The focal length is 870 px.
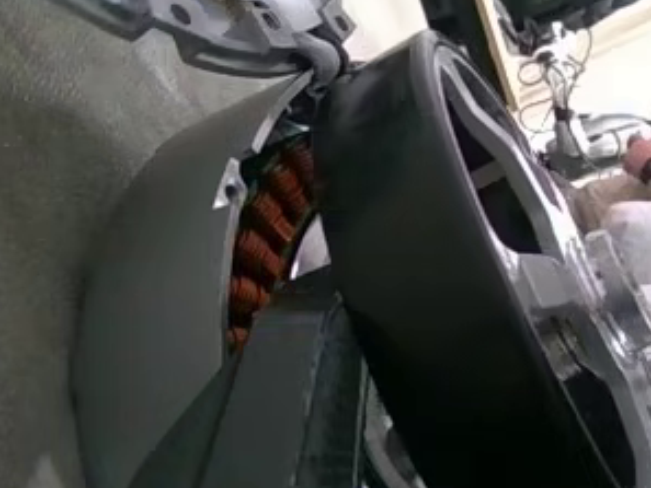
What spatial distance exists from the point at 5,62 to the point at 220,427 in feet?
0.189

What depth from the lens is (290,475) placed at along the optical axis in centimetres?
7.3

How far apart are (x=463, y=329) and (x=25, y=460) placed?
49mm

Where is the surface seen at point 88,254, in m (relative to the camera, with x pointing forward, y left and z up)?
(0.115, 0.030, -0.001)

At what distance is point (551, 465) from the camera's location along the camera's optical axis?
0.078 m

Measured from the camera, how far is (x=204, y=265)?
9.9 cm

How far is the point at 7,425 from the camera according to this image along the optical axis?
0.095 m

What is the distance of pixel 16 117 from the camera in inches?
4.37

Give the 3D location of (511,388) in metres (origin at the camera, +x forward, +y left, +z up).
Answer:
(0.078, -0.017, -0.013)

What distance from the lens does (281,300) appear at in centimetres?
9.4

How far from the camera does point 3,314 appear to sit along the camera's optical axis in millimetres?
99

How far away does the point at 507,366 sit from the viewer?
0.255 ft

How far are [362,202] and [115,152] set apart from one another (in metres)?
0.052

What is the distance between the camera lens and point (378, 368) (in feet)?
0.278

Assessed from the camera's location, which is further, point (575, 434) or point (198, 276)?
point (198, 276)

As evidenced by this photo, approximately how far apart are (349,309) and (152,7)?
4.4cm

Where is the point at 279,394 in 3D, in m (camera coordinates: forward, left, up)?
(0.084, 0.004, -0.014)
